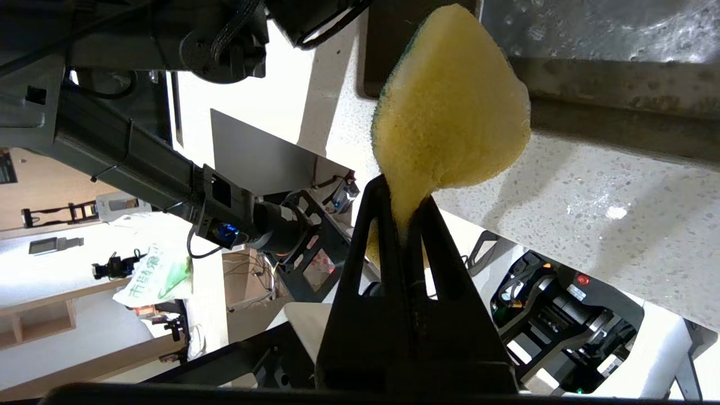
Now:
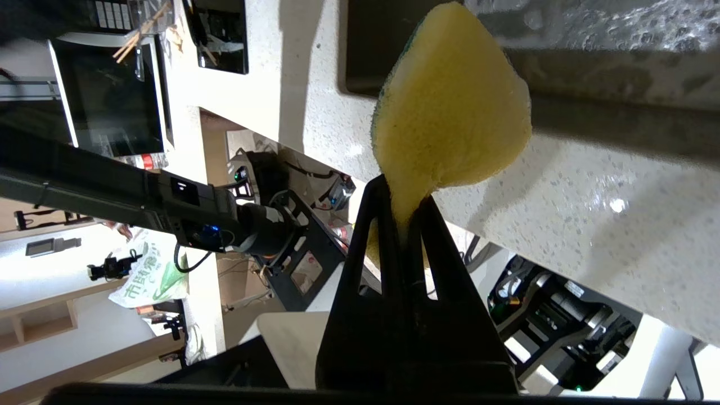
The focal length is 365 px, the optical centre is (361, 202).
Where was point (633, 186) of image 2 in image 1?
[640, 185]
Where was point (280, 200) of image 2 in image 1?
[294, 200]
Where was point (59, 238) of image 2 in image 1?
[62, 237]
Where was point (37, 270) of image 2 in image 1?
[40, 268]
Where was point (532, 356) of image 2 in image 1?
[533, 359]
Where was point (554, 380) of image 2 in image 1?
[555, 384]
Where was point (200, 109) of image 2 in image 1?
[212, 111]
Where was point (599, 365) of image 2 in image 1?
[600, 369]
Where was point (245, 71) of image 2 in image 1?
[262, 74]
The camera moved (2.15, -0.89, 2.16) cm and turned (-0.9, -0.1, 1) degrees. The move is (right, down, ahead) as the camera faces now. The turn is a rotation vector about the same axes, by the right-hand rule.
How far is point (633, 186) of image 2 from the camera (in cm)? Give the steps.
Match in image 1: (640, 185)
Lens distortion: small
Corrected for the turn = (640, 185) rotated by (0.9, 0.1, -1) degrees = (641, 174)
Disparity in y = 174 - 186 = -12 px
Pixels from centre = 174 - 202 = -28 px
Depth = (focal length * move down - pixels from centre * move ahead) / disparity = (365 * (-0.89) - (-28) * 2.16) / (-12) = (-324.85 - (-60.48)) / (-12) = -264.37 / (-12) = 22.0 cm
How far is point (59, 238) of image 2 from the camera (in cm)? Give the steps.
Match in image 1: (62, 237)
Lens distortion: small
Corrected for the turn = (62, 237) rotated by (0.9, 0.1, -1) degrees = (64, 236)
Disparity in x = 64 - 59 = 5 px, too small to triangulate
Depth: about 281.4 cm
